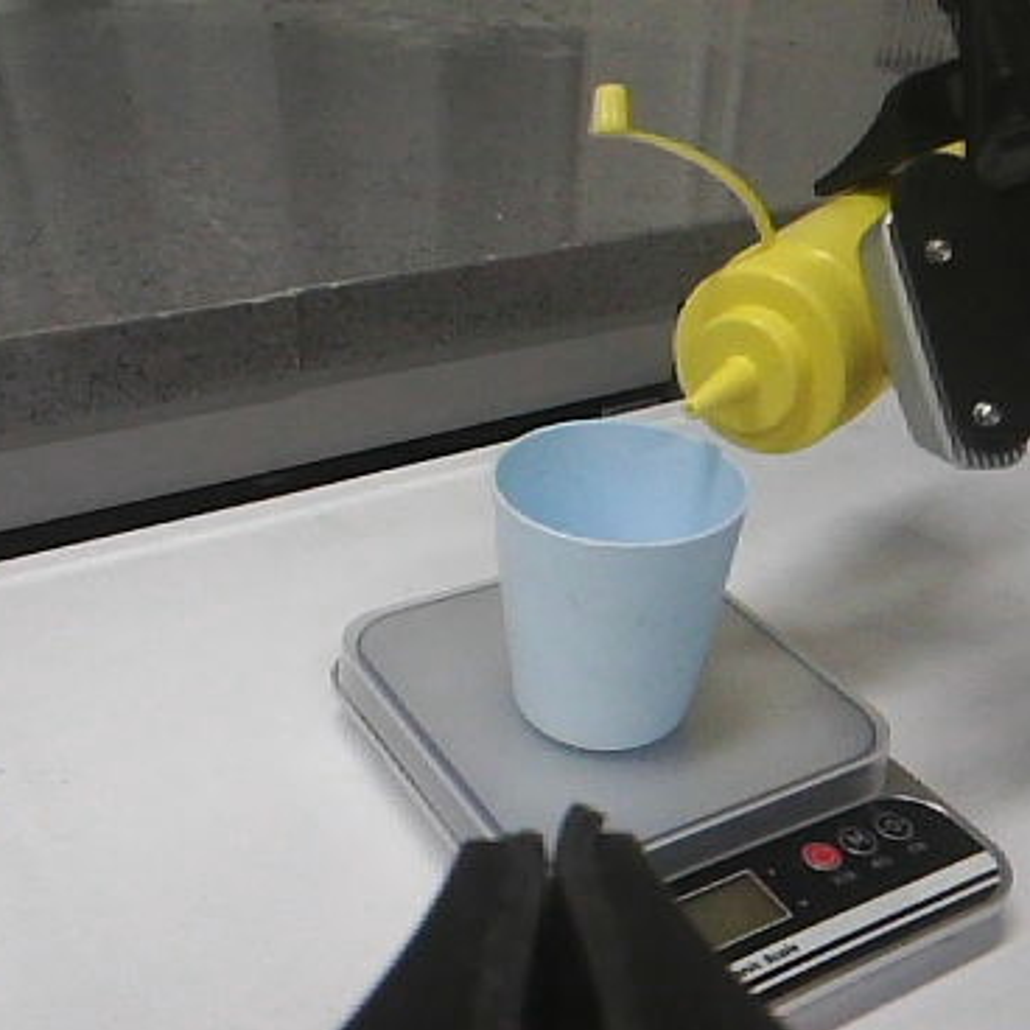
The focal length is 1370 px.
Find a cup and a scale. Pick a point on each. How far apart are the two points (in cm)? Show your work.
Cup: at (614, 510), depth ≈ 44.4 cm
Scale: at (827, 874), depth ≈ 40.9 cm
Gap across the image ≈ 12.7 cm
Depth gap = 44.4 - 40.9 = 3.5 cm
Straight-line distance = sqrt(gap across the image^2 + depth gap^2) = sqrt(12.7^2 + 3.5^2) = 13.2 cm
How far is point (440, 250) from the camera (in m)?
0.64
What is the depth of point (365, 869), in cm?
43.3
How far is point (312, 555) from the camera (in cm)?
59.1
